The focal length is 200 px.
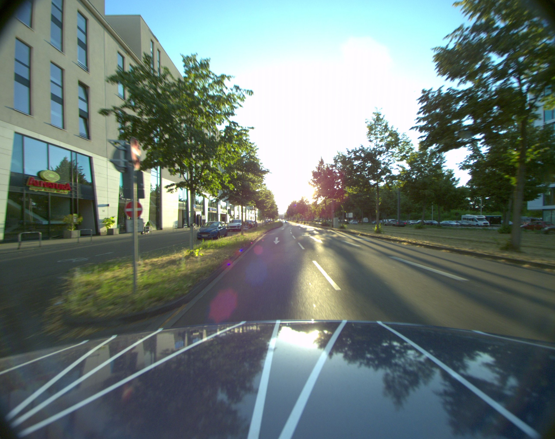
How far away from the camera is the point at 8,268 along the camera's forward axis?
7.06 metres

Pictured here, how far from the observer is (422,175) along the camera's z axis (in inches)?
998

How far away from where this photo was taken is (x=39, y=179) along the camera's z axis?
44.6ft

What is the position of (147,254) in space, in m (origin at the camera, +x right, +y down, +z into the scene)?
(-6.54, 1.77, 9.88)

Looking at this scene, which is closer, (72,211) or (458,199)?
(72,211)

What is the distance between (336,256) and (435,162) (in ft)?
88.5

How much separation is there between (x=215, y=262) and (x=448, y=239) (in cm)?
1600

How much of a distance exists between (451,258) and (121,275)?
11.5 m

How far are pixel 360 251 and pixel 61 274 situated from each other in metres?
11.6

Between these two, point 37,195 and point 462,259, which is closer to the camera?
point 462,259

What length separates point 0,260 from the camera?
8.20 metres

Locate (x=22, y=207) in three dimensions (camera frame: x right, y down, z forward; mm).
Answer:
(-16311, -746, 12646)

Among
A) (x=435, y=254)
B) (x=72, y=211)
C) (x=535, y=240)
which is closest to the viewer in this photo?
(x=435, y=254)

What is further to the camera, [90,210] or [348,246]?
[90,210]

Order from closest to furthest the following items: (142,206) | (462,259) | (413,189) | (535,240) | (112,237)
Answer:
(462,259) < (535,240) < (112,237) < (142,206) < (413,189)

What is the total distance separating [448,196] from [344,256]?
123 ft

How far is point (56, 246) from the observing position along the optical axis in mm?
11756

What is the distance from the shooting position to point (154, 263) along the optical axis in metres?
7.16

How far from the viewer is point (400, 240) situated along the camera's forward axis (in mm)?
12094

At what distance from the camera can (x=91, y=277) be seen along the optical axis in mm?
5272

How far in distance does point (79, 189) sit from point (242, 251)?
643 inches

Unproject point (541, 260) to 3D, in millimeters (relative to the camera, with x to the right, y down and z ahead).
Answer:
(8574, 1323, 6279)

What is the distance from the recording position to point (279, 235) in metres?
20.3
